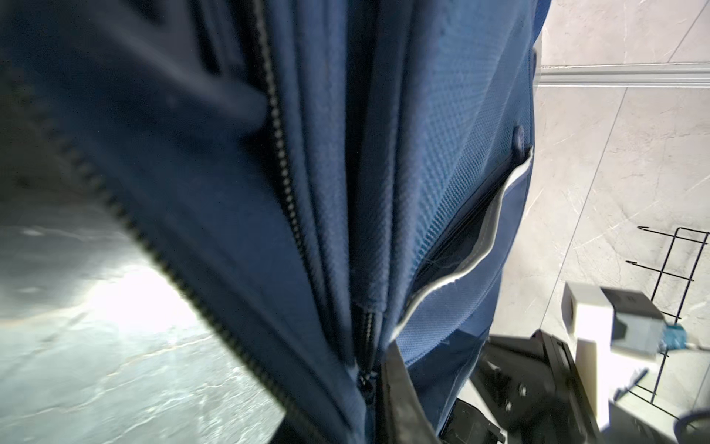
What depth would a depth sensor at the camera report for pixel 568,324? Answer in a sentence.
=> Pixel 568,324 sits about 0.191 m away.
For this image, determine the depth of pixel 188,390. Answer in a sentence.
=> I'd estimate 0.131 m.
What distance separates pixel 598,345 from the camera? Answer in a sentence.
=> It's about 0.174 m away.
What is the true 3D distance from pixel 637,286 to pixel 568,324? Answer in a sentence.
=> It comes to 0.615 m.
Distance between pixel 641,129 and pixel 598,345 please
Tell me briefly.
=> Estimated: 0.731 m.
